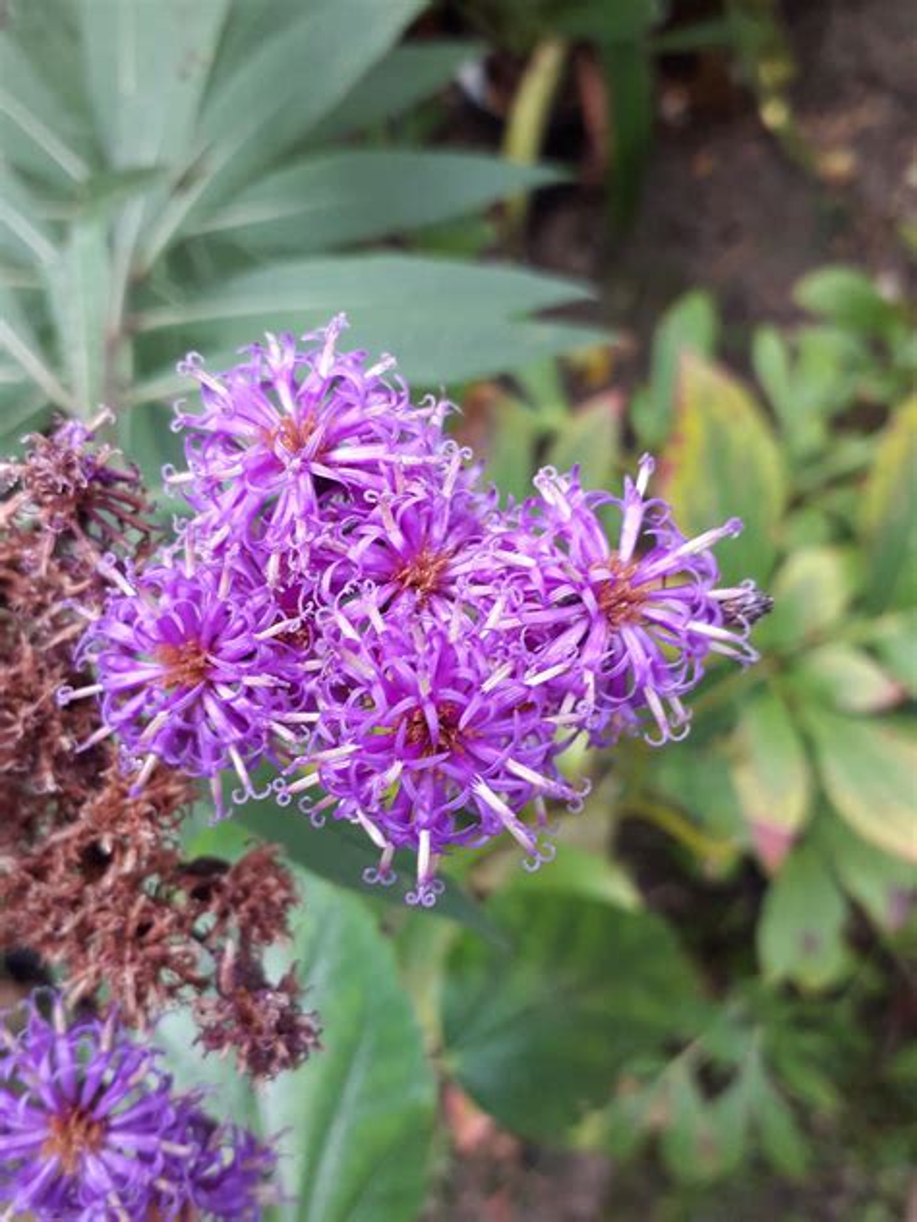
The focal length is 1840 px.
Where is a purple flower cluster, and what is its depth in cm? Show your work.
Location: (395, 613)
Edge pixels: (111, 567), (749, 660)
Size in pixels = √((749 − 111)² + (660 − 567)²) = 645 px
Actual size ≈ 5.3 cm
Depth = focal length × actual size ÷ size in pixels = 1840 × 5.3 ÷ 645 = 15.1 cm
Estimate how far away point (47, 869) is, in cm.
16.2
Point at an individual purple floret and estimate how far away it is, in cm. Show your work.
Location: (432, 745)
Edge pixels: (335, 671), (548, 849)
Size in pixels = √((548 − 335)² + (849 − 671)²) = 278 px
Actual size ≈ 2.2 cm
Depth = focal length × actual size ÷ size in pixels = 1840 × 2.2 ÷ 278 = 14.6 cm
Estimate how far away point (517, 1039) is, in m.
0.22
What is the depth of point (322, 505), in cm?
15.5
